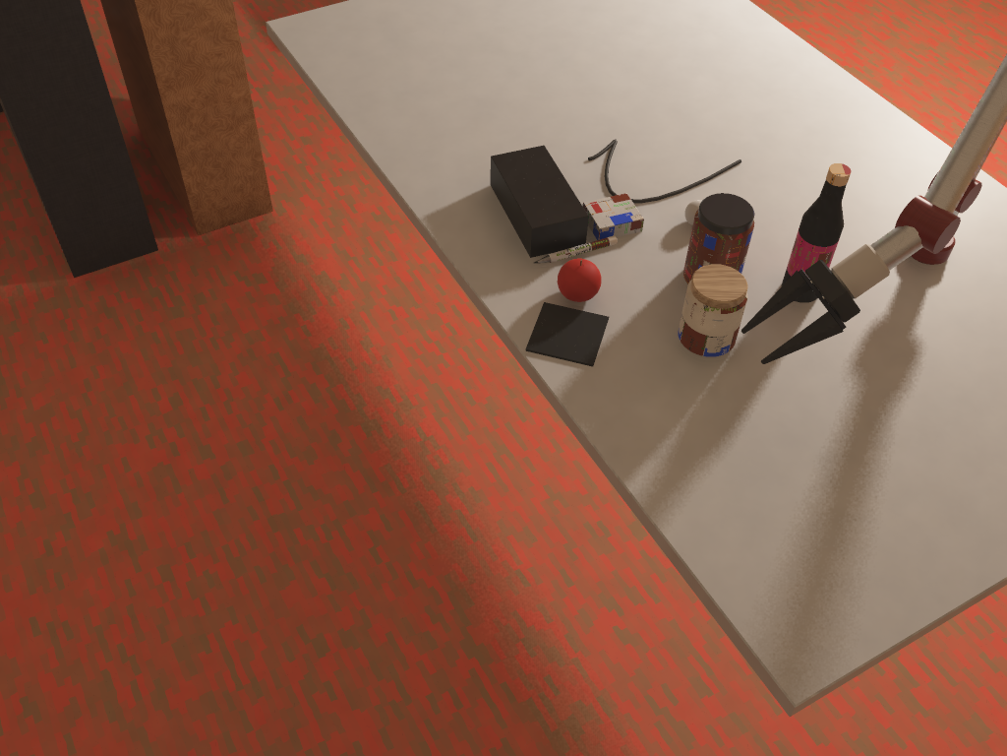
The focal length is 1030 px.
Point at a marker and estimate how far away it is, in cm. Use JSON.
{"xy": [578, 250], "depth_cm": 163.6}
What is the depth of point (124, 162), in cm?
265.1
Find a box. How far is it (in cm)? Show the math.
Position in the image: (538, 201)
Edge pixels: (507, 216), (568, 183)
Apparent size = √((568 - 507)² + (216 - 183)²) = 69 px
Physical size ≈ 11.1 cm
Distance = focal length × physical size / apparent size = 1030 × 11.1 / 69 = 165.7 cm
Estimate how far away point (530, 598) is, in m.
2.201
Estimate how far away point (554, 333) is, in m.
1.526
